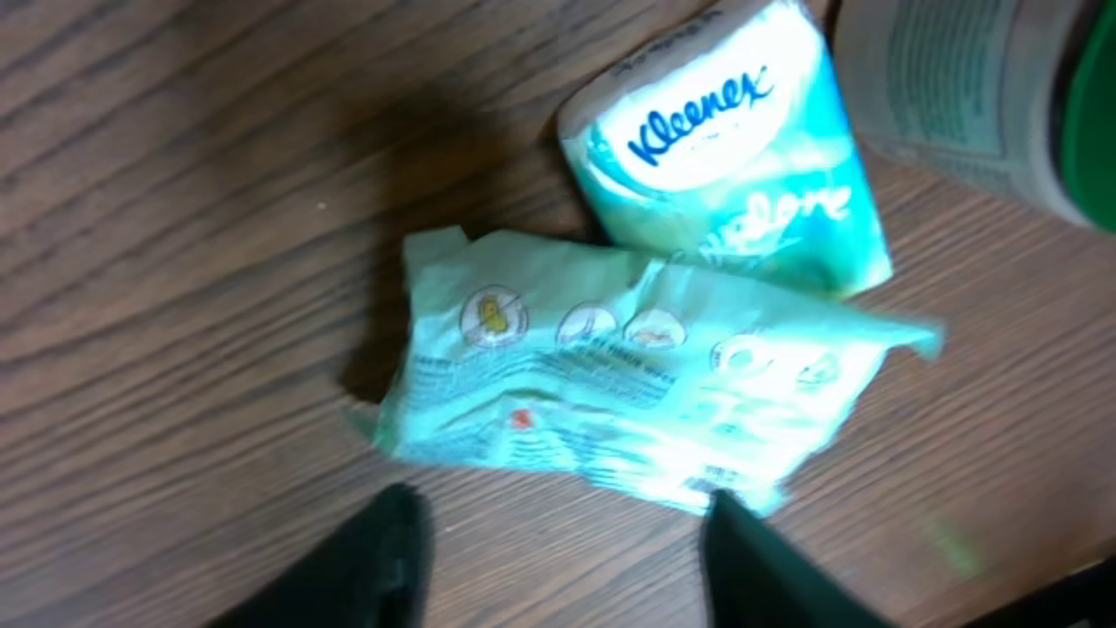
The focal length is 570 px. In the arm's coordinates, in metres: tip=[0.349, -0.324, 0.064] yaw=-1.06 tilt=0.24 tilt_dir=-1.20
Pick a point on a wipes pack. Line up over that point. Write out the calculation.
Wipes pack: pixel (710, 149)
Going straight down, the gripper lands at: (520, 399)
Gap right in the picture ≈ 0.043 m
Gap up in the picture ≈ 0.050 m
Picture right, in the arm's axes = (cos(yaw), sin(yaw)) = (cos(-1.06), sin(-1.06)) = (0.489, -0.872)
Picture up, in the arm's axes = (-sin(yaw), cos(yaw)) = (0.872, 0.489)
Move = gap right · picture right + gap up · picture up = 0.043 · (0.489, -0.872) + 0.050 · (0.872, 0.489) = (0.065, -0.013) m
New position = tip + move = (0.349, -0.324) + (0.065, -0.013) = (0.414, -0.337) m
Length of the move = √(0.065² + (-0.013)²) = 0.066 m
Lined up before moving (within 0.02 m)? 0.066 ≥ 0.02, so no
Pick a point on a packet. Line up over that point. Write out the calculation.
Packet: pixel (630, 368)
Going straight down, the gripper lands at: (520, 399)
Gap right in the picture ≈ 0.023 m
Gap up in the picture ≈ 0.008 m
Picture right, in the arm's axes = (cos(yaw), sin(yaw)) = (cos(-1.06), sin(-1.06)) = (0.489, -0.872)
Picture up, in the arm's axes = (-sin(yaw), cos(yaw)) = (0.872, 0.489)
Move = gap right · picture right + gap up · picture up = 0.023 · (0.489, -0.872) + 0.008 · (0.872, 0.489) = (0.018, -0.016) m
New position = tip + move = (0.349, -0.324) + (0.018, -0.016) = (0.367, -0.340) m
Length of the move = √(0.018² + (-0.016)²) = 0.024 m
Lined up before moving (within 0.02 m)? 0.024 ≥ 0.02, so no
